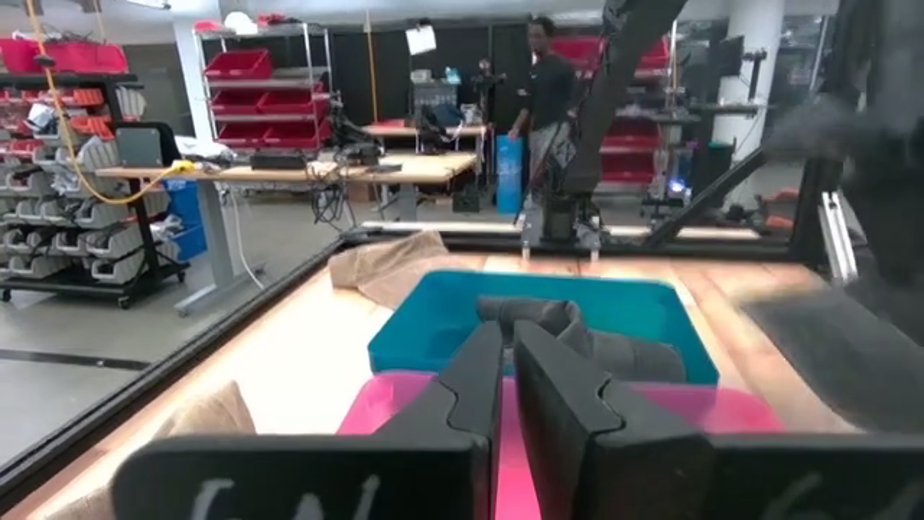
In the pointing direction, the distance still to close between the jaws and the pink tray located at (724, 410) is 148 mm.
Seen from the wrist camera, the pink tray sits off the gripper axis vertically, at 132 mm down.
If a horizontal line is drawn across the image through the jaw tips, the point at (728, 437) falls below it.
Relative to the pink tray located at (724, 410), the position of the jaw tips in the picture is higher.
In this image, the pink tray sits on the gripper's right.
